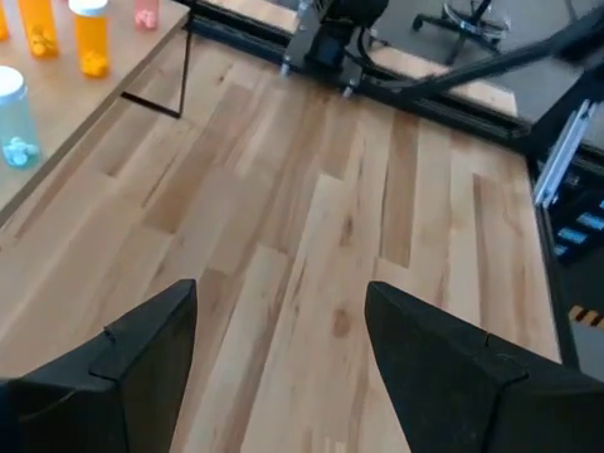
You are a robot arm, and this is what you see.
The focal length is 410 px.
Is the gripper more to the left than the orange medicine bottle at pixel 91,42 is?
No.
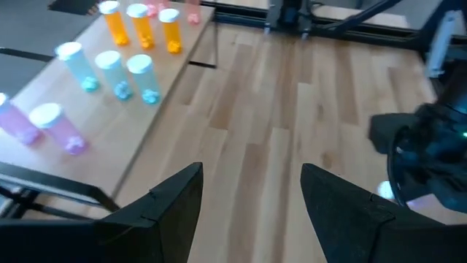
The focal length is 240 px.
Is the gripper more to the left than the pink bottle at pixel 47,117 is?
No.
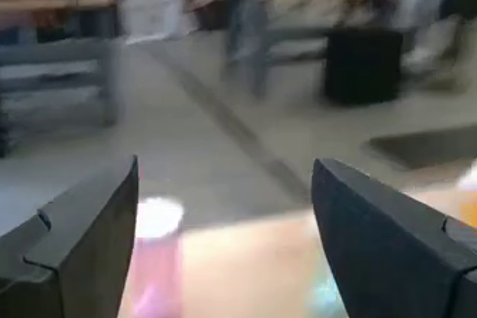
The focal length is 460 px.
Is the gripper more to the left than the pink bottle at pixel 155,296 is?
No.
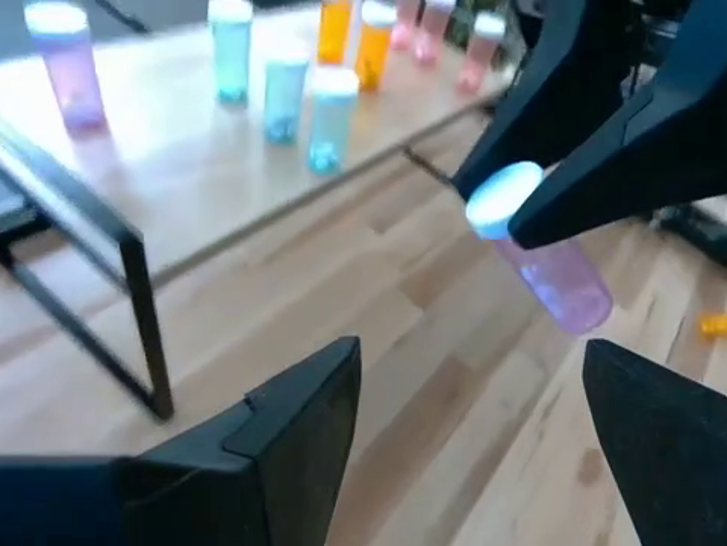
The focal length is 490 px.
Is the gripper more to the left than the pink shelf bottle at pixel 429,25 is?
No.
